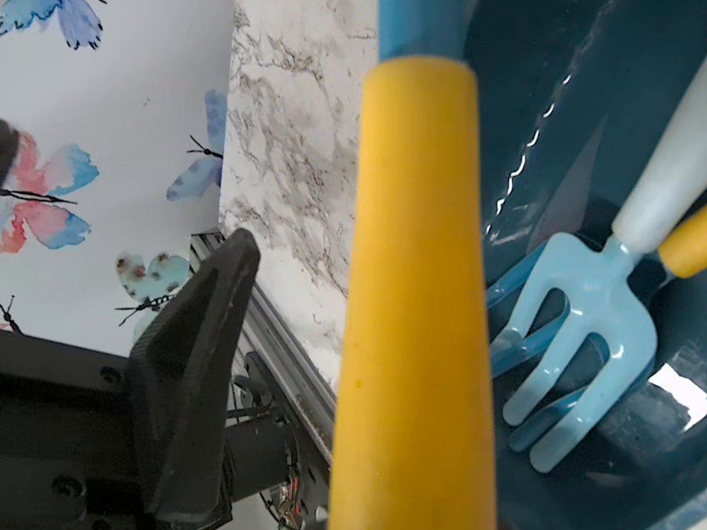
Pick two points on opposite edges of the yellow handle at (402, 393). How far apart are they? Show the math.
Physical size: about 2.2 cm
Endpoints: (338, 393), (491, 393)
Apparent size = 491 - 338 = 153 px
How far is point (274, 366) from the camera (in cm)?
53.9
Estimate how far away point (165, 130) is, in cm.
62.0
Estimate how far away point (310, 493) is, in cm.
48.7
